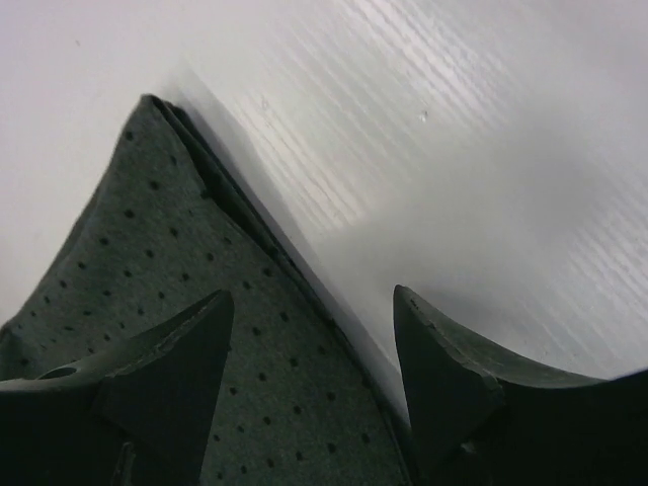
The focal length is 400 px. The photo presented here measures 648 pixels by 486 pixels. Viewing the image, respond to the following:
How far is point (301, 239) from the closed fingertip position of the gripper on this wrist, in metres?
0.040

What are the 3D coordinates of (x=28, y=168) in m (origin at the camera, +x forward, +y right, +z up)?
(0.258, -0.194, 0.051)

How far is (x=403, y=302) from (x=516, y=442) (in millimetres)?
75

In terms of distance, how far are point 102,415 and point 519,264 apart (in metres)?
0.136

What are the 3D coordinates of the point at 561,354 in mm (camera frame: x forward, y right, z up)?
(146, 86, -40)

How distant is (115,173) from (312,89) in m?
0.103

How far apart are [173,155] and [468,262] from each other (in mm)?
134

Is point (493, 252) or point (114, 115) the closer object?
point (493, 252)

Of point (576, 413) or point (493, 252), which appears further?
point (493, 252)

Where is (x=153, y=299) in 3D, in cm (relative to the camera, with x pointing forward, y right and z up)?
(20.8, -9.0, -2.8)

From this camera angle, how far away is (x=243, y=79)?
177 millimetres

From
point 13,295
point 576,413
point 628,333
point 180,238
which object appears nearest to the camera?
point 576,413

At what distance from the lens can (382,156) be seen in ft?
0.519

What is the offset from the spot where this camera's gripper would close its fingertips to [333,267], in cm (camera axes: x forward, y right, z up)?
(3.0, 0.9, 0.9)

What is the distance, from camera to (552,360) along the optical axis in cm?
14.7

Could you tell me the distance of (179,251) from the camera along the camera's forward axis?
0.193 metres

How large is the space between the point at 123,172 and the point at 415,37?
0.143 metres

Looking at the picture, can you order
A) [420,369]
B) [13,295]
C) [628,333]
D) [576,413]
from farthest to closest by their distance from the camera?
[13,295], [628,333], [420,369], [576,413]

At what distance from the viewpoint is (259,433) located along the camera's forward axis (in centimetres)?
20.1

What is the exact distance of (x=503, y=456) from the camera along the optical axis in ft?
0.198

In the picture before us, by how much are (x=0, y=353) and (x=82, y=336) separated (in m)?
0.080

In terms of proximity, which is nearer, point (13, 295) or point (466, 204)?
point (466, 204)

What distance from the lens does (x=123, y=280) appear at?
0.210 meters

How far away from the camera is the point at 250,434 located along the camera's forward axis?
0.203m

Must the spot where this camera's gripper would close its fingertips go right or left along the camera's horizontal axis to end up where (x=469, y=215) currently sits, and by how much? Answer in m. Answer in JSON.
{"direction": "right", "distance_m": 0.059}

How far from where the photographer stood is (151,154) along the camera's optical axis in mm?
183

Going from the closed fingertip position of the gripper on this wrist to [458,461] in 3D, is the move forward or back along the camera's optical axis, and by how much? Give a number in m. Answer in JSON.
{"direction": "back", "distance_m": 0.073}
